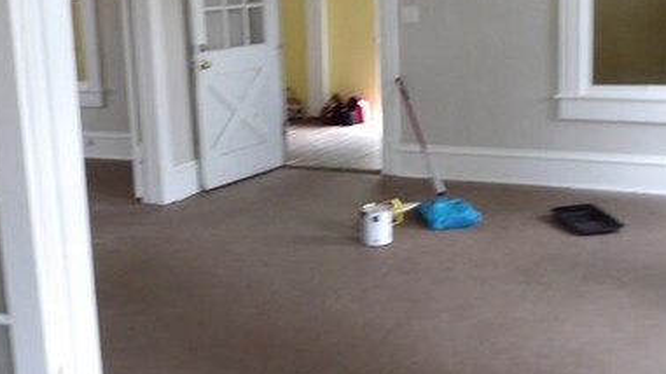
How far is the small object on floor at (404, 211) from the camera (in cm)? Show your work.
Edges: (385, 203), (419, 203)
True size: about 20.5 cm
Size in pixels = 419 - 385 = 34 px
Focal length: about 790 px
Distance from the camera = focal length * true size / size in pixels = 790 * 20.5 / 34 = 476.3 cm
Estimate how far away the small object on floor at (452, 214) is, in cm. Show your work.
Edges: (416, 214), (479, 210)
True size: about 37.1 cm
Size in pixels = sqrt((479 - 416)^2 + (214 - 210)^2) = 63 px
Distance from the camera = focal length * true size / size in pixels = 790 * 37.1 / 63 = 465.2 cm
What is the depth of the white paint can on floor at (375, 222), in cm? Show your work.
Edges: (377, 202), (377, 247)
True size: about 24.6 cm
Size in pixels = 247 - 202 = 45 px
Distance from the camera = focal length * true size / size in pixels = 790 * 24.6 / 45 = 431.9 cm
